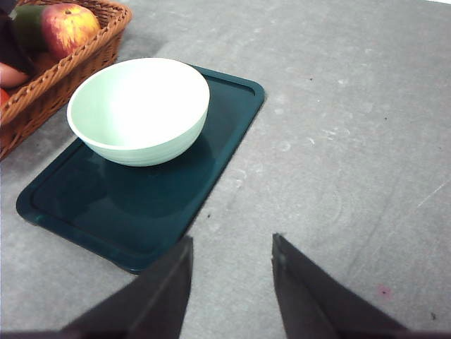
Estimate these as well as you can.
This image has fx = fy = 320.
i wonder if the bowl @ (x=137, y=112) is wider than 5 cm

yes

